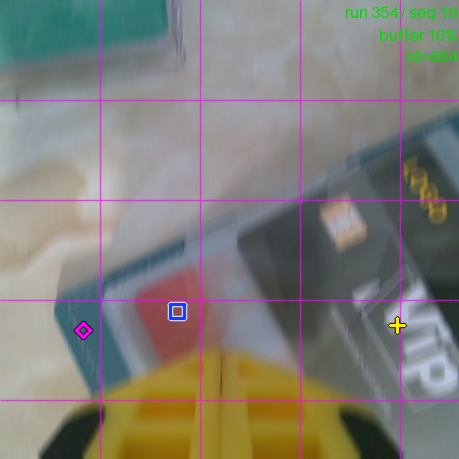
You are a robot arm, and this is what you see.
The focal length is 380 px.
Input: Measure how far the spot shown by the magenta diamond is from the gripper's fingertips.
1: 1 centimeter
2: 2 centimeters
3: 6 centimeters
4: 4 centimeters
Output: 4
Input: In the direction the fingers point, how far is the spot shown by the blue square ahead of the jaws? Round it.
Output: 1 centimeter
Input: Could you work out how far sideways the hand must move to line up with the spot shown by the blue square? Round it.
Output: 1 centimeter to the left
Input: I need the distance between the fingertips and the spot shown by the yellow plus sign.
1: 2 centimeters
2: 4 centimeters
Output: 2
